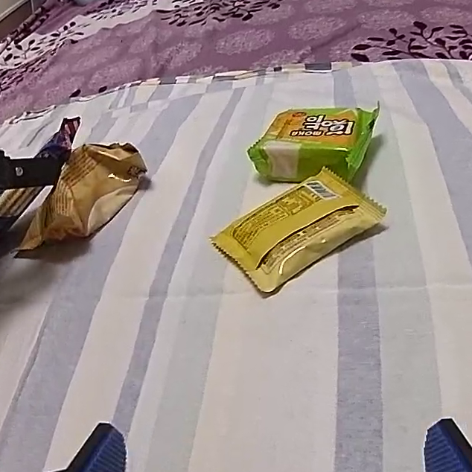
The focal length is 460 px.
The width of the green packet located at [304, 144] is 0.07 meters.
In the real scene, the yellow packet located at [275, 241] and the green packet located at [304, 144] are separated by 0.07 meters, point to point.
